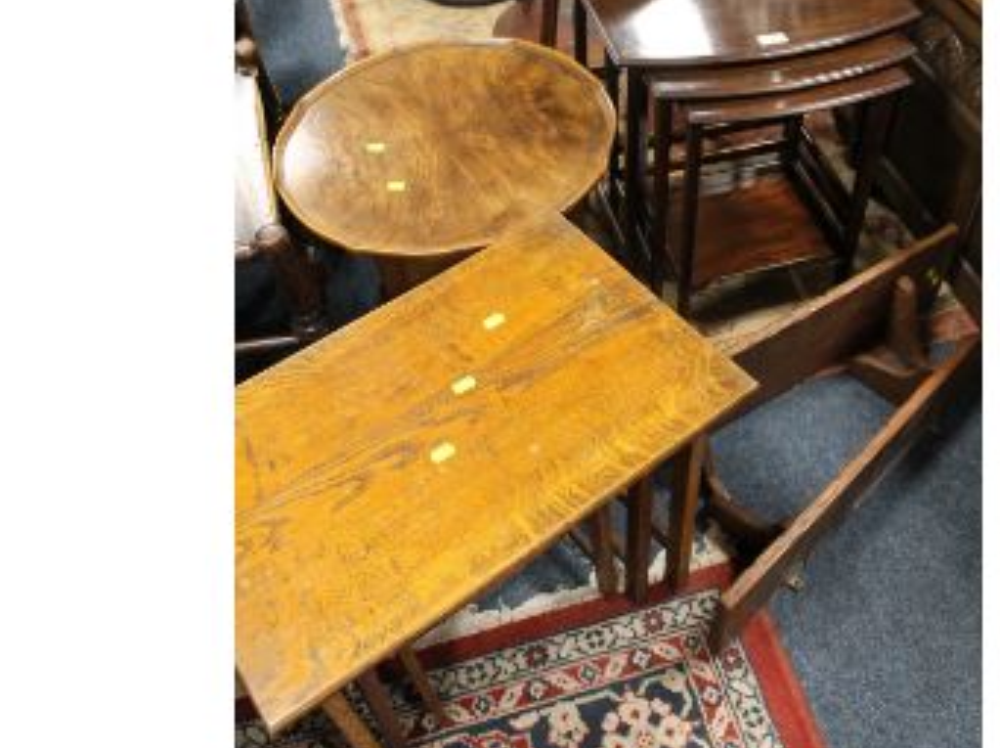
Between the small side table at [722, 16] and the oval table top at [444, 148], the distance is 0.41m.
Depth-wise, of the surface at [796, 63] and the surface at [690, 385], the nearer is the surface at [690, 385].
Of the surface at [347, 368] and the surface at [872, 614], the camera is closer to the surface at [347, 368].
